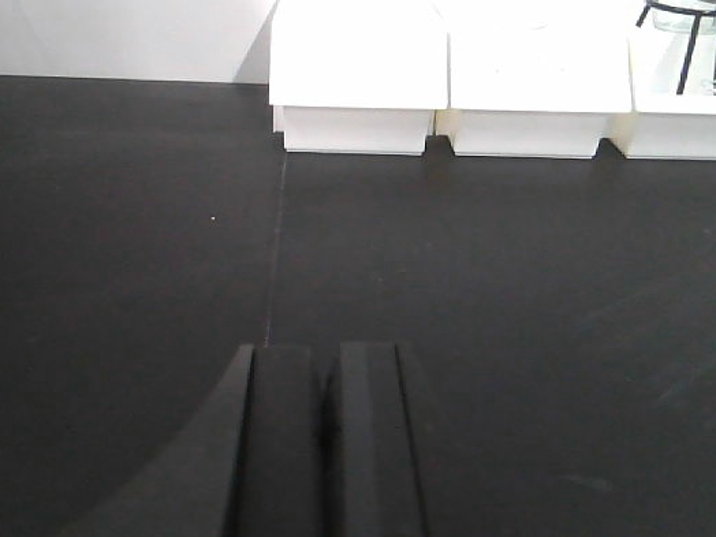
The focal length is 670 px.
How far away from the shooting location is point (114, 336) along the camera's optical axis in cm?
37.4

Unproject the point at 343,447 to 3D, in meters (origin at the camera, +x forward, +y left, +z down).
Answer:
(0.087, 0.002, 0.023)

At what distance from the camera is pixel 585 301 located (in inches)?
16.97

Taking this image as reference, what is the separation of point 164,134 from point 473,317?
36.7 cm

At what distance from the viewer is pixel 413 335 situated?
391 mm

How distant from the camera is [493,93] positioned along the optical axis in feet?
1.899

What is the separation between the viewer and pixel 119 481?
294 mm

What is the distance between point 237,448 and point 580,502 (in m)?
0.254

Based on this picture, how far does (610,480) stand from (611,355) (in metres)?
0.092

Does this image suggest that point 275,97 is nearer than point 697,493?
No

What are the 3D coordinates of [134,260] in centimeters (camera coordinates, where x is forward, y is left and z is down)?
(44.1, 14.8, -0.5)

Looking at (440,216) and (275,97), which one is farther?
(275,97)

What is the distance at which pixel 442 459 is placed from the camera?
87mm

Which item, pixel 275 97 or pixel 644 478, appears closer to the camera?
pixel 644 478

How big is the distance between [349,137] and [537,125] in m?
0.168

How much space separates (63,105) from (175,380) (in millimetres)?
451

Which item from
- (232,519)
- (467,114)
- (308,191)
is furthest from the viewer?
(467,114)

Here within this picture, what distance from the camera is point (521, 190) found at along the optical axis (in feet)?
1.846

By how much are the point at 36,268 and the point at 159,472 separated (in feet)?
1.280

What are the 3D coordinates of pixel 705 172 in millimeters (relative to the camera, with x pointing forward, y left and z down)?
(612, -307, -85)

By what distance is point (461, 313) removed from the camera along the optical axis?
413mm

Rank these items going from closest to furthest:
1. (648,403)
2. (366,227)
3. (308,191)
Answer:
(648,403)
(366,227)
(308,191)

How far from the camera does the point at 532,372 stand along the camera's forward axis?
37.1cm
